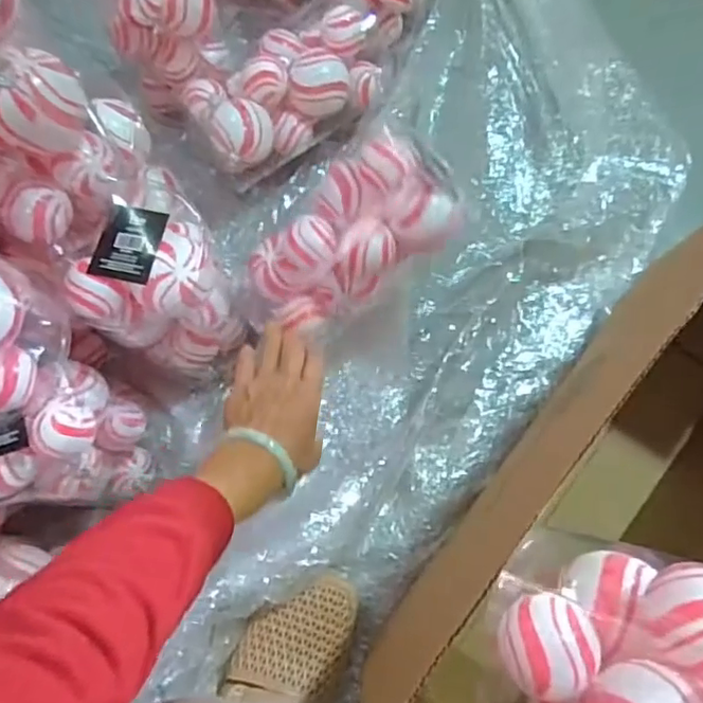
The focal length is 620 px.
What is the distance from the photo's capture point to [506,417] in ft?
2.125

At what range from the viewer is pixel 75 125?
44.8 cm

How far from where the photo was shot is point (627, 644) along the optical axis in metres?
0.315

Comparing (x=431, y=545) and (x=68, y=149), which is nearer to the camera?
(x=68, y=149)

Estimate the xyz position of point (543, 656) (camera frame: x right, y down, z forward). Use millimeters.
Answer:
(92, 146, 295)

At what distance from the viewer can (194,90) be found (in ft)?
2.221

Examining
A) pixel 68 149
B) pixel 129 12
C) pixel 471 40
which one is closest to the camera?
pixel 68 149

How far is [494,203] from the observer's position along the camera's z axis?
0.722m

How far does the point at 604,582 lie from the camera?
0.334 metres

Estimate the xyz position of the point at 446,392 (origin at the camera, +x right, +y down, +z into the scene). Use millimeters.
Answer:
(100, 43, 650)

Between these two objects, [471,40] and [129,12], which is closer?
[129,12]

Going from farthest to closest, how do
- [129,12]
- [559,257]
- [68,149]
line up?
[559,257]
[129,12]
[68,149]

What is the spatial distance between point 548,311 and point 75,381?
18.91 inches

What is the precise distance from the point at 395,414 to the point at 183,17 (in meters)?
0.467

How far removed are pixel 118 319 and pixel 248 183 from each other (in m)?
0.282

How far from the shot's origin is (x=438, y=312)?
0.659 meters

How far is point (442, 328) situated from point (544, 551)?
1.103 ft

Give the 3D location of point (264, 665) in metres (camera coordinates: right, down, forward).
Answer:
(-0.080, 0.288, 0.566)

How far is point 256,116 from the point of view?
646 millimetres

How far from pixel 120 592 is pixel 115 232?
29.5 cm

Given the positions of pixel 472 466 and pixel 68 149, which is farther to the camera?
pixel 472 466

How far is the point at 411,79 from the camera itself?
0.724 meters

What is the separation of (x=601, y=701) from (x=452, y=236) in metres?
0.538
